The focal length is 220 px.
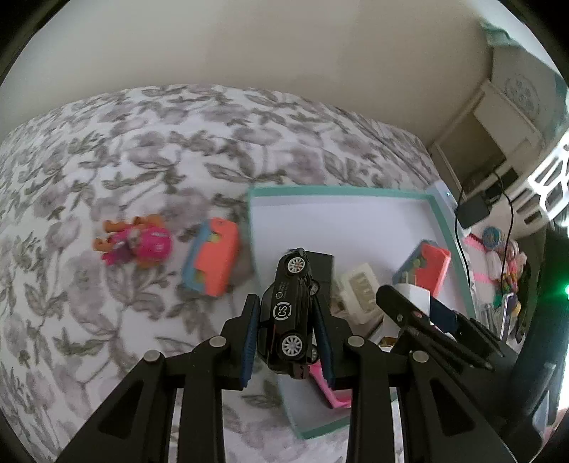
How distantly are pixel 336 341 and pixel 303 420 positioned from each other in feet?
0.460

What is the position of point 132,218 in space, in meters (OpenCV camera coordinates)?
(-0.160, -0.028, 0.191)

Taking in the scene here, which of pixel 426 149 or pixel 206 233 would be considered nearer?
pixel 206 233

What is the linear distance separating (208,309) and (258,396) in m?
0.090

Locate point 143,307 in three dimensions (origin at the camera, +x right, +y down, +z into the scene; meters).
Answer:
(-0.126, 0.056, 0.163)

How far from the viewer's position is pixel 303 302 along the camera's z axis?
10.4cm

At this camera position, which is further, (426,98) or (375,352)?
(426,98)

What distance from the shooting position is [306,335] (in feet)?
0.320

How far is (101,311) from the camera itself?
0.147 metres

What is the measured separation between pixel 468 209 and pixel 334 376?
0.370 meters

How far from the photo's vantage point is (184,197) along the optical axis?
8.47 inches

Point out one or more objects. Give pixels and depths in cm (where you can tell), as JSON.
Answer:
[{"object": "black power brick", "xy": [473, 210]}, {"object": "grey-and-white floral bedcover", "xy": [142, 142], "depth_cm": 23.2}]

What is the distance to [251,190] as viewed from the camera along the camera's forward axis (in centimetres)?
20.0

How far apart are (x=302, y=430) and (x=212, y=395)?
157 millimetres

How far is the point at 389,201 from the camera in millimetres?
276

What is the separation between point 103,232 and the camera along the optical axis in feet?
0.576

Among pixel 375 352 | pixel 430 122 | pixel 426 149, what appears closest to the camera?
pixel 375 352

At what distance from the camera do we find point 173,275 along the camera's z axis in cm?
18.2
